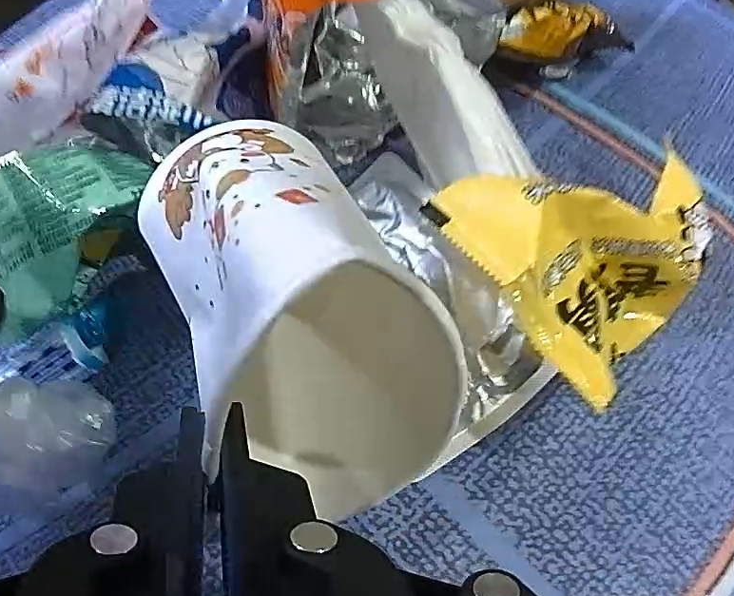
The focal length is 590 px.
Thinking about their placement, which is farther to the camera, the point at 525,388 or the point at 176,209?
the point at 525,388

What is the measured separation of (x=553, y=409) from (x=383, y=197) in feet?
0.317

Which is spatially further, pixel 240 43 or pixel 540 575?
pixel 240 43

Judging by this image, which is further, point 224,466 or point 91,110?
point 91,110

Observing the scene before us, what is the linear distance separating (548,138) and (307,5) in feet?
0.433

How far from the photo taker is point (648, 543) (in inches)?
5.87

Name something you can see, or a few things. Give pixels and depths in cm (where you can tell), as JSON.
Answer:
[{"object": "yellow wrapper", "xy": [596, 286], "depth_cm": 16.3}, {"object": "clear plastic scrap", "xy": [24, 427]}, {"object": "paper cup", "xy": [283, 259], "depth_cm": 10.3}, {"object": "green wrapper", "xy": [33, 209], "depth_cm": 15.4}, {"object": "round blue-clothed table", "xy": [701, 454]}]

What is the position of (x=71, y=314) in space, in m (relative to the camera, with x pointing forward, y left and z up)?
(0.176, 0.096, -0.006)

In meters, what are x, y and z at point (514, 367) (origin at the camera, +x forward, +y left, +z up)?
(0.164, -0.043, -0.019)

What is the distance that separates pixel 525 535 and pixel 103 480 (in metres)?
0.127

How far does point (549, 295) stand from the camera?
0.152 m

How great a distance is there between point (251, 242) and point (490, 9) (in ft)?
0.460

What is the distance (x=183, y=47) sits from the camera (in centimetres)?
18.3

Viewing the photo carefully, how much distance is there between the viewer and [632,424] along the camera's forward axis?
0.170m

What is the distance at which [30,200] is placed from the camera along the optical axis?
0.502 ft

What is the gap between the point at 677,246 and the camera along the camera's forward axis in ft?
0.545

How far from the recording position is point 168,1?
0.311m

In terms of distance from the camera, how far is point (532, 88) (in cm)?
25.2
